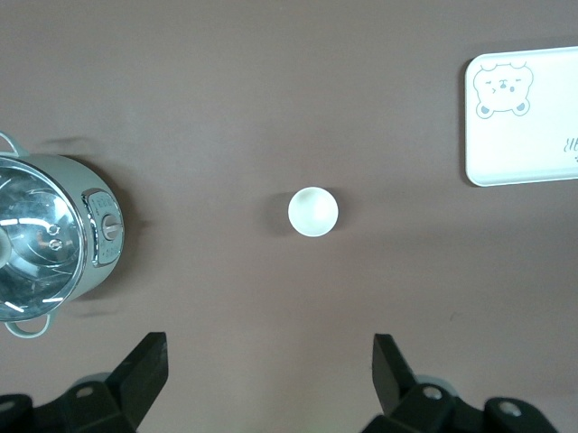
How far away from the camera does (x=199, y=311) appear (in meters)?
0.654

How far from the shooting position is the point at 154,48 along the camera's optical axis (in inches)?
22.90

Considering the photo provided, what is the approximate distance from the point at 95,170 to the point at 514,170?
73.9cm

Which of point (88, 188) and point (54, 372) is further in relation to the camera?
point (54, 372)

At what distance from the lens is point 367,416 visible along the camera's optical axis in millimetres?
691

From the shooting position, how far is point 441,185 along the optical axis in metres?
0.622

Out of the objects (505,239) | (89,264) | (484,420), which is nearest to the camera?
(484,420)

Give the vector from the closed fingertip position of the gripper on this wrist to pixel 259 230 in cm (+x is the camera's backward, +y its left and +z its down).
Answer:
(-46.7, 4.8, -4.4)

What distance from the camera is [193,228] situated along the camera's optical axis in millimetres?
629

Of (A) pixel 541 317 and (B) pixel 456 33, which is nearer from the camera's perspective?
(B) pixel 456 33

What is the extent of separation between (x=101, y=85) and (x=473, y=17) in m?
0.637

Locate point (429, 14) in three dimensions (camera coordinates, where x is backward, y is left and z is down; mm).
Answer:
(-579, -230, -344)

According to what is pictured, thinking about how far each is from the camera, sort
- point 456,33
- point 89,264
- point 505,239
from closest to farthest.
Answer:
point 89,264 < point 456,33 < point 505,239

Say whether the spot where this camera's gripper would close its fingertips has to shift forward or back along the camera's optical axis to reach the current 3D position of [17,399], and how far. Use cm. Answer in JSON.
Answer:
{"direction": "back", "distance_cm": 6.3}

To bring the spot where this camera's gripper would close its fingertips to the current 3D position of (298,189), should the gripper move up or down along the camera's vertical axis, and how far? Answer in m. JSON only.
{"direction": "up", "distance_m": 0.116}

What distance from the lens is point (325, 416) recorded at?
68.9 cm

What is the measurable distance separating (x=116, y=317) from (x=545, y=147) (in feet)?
2.744

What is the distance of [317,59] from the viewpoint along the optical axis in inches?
23.14

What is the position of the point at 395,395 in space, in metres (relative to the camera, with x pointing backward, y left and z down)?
(-0.117, -0.035, 0.059)

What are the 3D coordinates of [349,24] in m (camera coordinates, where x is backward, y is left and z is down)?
(-0.580, -0.095, -0.327)

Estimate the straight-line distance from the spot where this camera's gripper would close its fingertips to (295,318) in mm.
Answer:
508

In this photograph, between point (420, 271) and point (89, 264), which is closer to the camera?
point (89, 264)

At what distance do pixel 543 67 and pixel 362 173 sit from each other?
1.157ft

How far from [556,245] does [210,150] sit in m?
0.654

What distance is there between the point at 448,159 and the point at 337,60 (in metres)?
0.258

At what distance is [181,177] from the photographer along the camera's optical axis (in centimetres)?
61.5

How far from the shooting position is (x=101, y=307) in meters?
0.650
